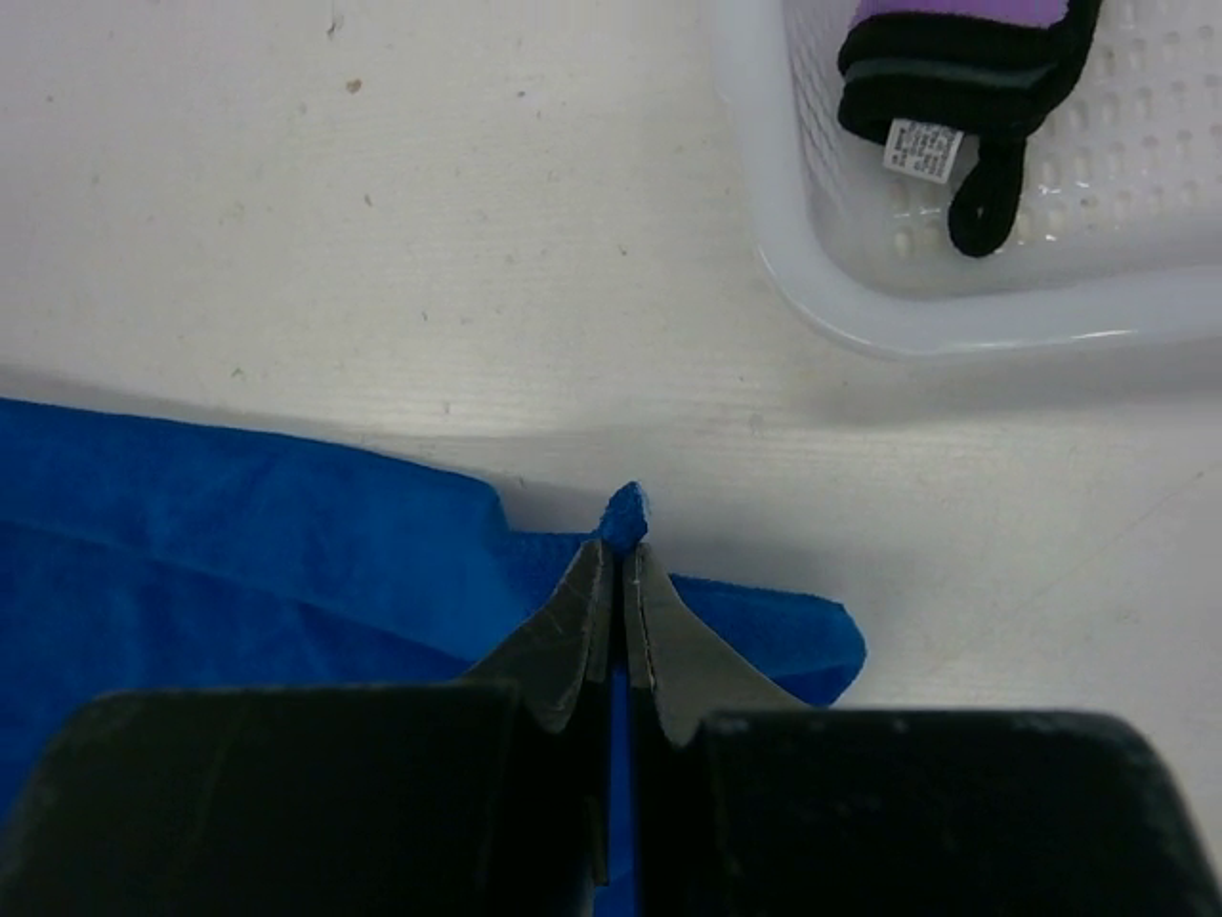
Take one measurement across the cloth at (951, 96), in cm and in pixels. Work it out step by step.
Actual size ≈ 6.0 cm
Opposite edges: (841, 56), (1038, 129)
Apparent size = √((1038 − 841)² + (129 − 56)²) = 210 px
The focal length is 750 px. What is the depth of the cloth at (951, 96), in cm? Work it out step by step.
Depth = focal length × actual size ÷ apparent size = 750 × 6.0 ÷ 210 = 21.4 cm
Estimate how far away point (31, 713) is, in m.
0.30
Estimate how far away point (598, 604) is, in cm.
10.7
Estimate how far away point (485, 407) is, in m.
0.29
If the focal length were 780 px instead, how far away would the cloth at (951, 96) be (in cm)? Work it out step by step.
Depth = focal length × actual size ÷ apparent size = 780 × 6.0 ÷ 210 = 22.3 cm
